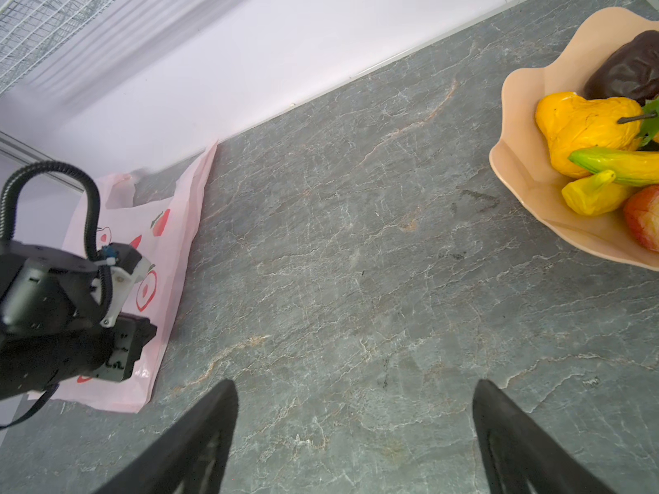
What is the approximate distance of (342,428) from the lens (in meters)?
0.280

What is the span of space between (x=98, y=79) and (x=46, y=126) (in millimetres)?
212

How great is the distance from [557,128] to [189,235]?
53.6 centimetres

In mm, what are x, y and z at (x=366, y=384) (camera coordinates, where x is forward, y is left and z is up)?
(284, -39, -131)

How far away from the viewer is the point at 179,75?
0.548 meters

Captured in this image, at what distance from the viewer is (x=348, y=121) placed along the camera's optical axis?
1.493 feet

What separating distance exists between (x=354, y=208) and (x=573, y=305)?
0.254 metres

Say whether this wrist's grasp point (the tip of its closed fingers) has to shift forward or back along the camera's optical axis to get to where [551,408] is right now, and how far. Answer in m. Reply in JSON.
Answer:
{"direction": "forward", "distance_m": 0.111}

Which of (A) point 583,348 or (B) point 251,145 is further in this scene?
(B) point 251,145

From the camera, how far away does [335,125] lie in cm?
46.8

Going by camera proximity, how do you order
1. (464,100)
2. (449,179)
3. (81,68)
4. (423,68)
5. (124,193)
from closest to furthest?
(449,179) < (464,100) < (423,68) < (81,68) < (124,193)

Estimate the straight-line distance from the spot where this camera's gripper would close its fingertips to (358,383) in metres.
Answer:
0.212

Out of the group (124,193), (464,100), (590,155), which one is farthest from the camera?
(124,193)

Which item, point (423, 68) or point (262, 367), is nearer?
point (262, 367)

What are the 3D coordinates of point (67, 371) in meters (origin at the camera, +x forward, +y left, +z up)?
(0.285, 0.241, -0.107)

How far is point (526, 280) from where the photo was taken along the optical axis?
0.246 meters

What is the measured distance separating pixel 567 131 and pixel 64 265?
0.455 m

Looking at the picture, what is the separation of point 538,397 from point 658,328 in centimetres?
10.2

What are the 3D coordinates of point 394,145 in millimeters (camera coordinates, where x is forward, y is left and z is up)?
(386, -95, 137)

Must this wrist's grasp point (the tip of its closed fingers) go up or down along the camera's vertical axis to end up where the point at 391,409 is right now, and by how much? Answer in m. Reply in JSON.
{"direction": "down", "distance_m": 0.097}

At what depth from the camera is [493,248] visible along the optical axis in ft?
0.889

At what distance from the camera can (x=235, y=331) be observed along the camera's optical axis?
0.397 meters

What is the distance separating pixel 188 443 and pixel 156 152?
79.0cm

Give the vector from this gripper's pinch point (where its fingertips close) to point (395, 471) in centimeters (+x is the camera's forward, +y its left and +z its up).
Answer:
(14.9, -5.1, -13.7)

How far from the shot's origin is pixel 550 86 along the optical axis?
261 millimetres

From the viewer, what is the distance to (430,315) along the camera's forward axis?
278mm

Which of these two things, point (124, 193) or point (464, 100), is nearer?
point (464, 100)
